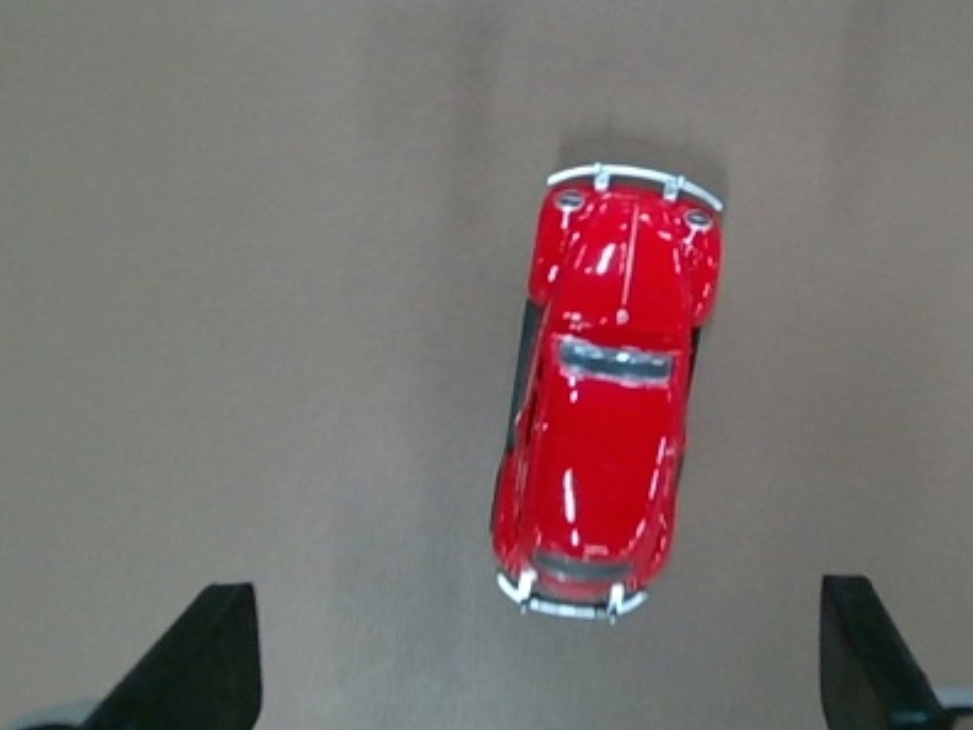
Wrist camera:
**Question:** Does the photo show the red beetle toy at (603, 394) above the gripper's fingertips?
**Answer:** yes

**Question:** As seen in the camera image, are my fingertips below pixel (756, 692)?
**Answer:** no

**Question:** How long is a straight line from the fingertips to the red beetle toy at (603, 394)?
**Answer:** about 61 mm

